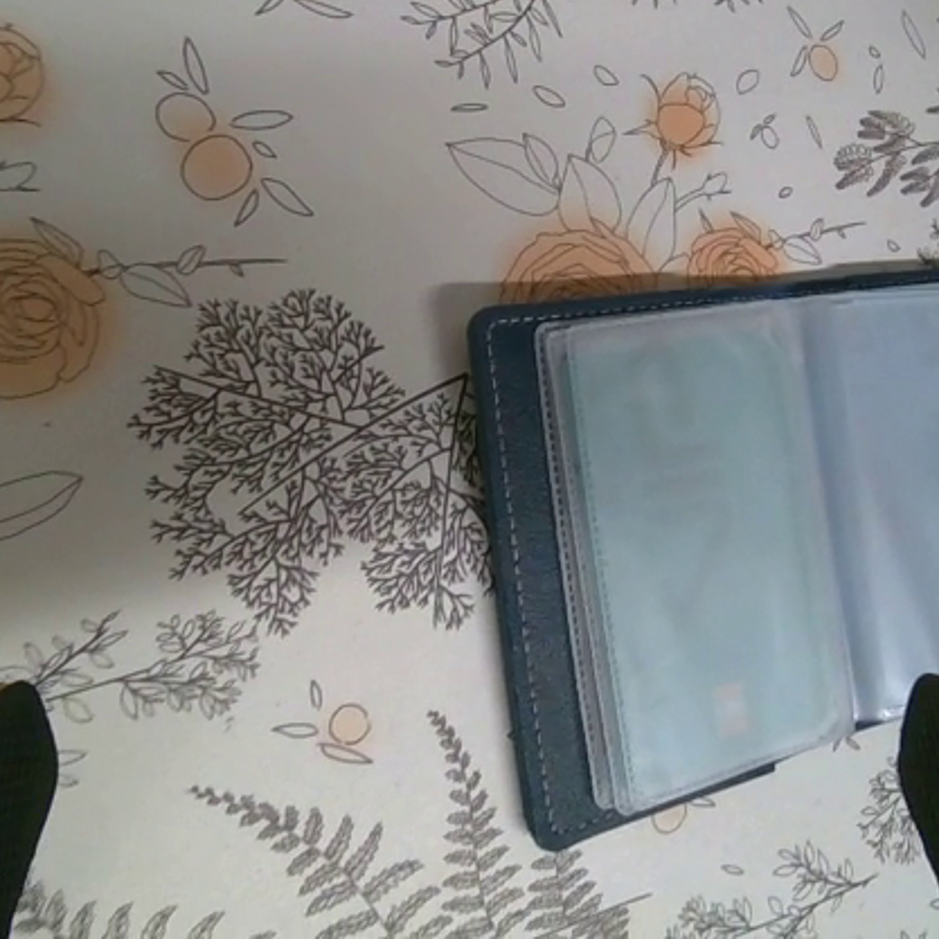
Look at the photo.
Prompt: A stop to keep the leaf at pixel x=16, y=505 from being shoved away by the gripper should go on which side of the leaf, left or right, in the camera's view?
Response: left

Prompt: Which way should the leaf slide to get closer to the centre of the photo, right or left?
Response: right

